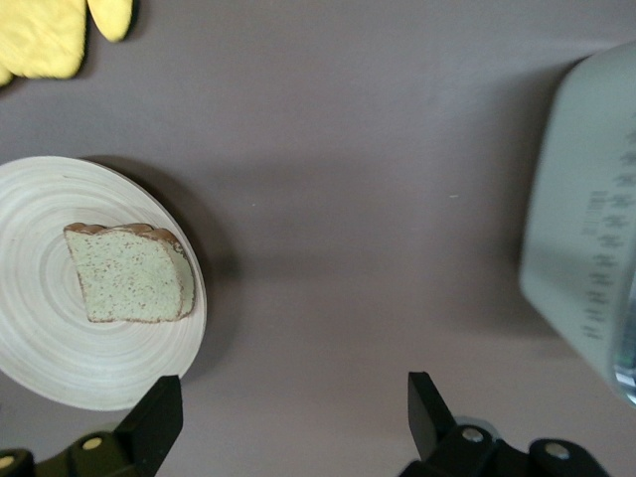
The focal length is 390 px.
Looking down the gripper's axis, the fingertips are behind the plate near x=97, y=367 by 302 millimeters.
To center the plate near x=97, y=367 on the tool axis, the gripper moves 264 millimeters left and 135 millimeters down.
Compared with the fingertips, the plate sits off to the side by 264 millimeters left.
